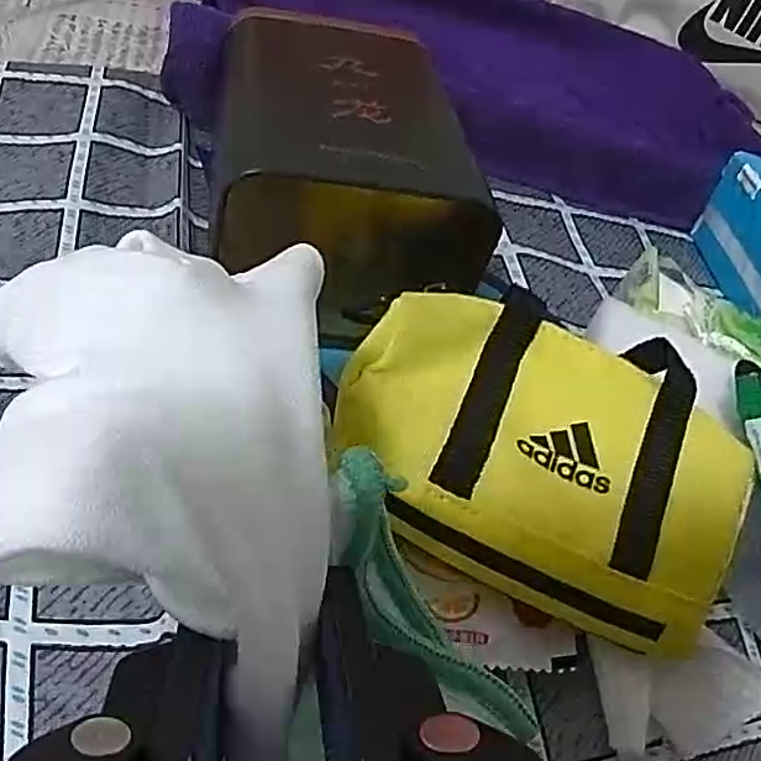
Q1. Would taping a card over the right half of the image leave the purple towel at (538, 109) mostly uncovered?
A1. No

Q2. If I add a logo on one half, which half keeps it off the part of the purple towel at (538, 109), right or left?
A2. Left

